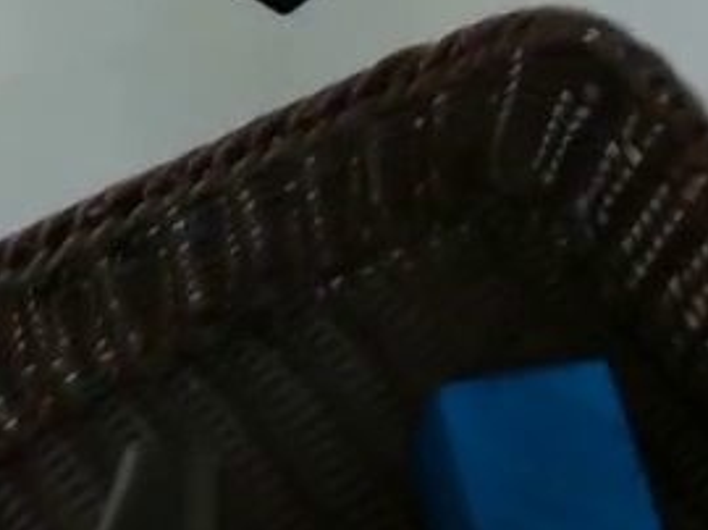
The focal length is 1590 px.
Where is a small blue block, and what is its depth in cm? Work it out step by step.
Position in the image: (528, 465)
Edges: (422, 505), (639, 455)
Size in the image = √((639 - 422)² + (505 - 455)²) = 223 px
Physical size ≈ 6.4 cm
Depth = focal length · physical size / size in the image = 1590 · 6.4 / 223 = 45.6 cm
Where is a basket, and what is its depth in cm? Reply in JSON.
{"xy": [517, 192], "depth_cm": 53.6}
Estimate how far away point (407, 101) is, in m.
0.49
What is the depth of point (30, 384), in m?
0.48
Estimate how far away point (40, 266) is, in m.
0.45
